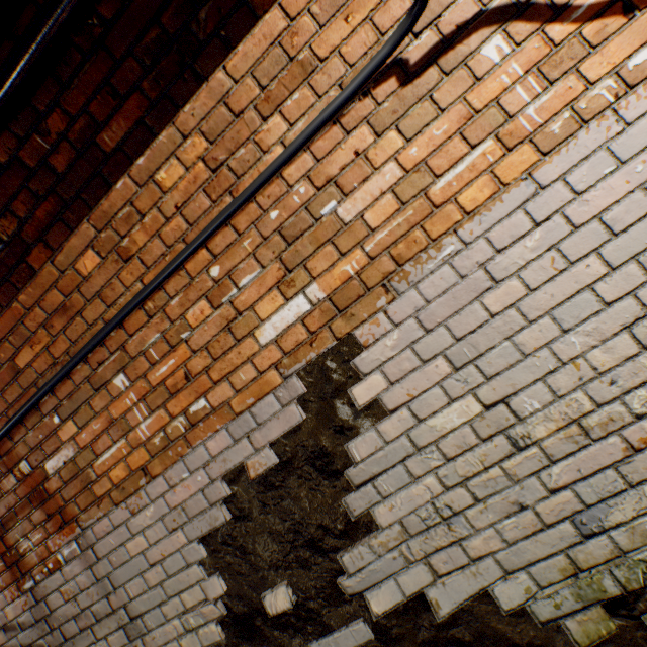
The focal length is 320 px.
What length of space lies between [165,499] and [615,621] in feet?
6.37

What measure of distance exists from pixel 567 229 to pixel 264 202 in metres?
1.18

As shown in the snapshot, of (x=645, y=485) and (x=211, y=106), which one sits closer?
(x=645, y=485)

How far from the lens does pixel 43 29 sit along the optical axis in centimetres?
99

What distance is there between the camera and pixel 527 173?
1.18m

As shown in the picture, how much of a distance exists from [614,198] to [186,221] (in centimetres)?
169

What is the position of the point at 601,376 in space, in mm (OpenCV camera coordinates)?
(983, 188, 1146)

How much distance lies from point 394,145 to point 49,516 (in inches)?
107

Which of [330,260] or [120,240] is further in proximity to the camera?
[120,240]

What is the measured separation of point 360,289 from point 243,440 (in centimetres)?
89

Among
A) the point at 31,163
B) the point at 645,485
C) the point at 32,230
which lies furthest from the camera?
the point at 32,230

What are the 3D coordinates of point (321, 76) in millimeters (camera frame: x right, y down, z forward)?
(-6, -993, 1300)

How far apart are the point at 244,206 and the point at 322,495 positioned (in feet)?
4.39

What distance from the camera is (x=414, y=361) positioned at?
4.32 ft

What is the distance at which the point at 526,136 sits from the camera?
1.17m

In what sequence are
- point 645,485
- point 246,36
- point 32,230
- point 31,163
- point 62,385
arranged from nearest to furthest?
point 645,485
point 246,36
point 31,163
point 32,230
point 62,385

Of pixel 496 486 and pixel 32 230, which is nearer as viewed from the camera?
pixel 496 486

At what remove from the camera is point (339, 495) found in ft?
4.67

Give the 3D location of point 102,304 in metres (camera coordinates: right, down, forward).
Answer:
(-1.13, -0.10, 1.66)

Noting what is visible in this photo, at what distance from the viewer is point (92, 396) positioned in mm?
1756

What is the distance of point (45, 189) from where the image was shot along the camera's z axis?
1517mm

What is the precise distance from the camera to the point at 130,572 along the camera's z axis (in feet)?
5.80

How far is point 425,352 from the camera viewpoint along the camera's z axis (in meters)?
1.30
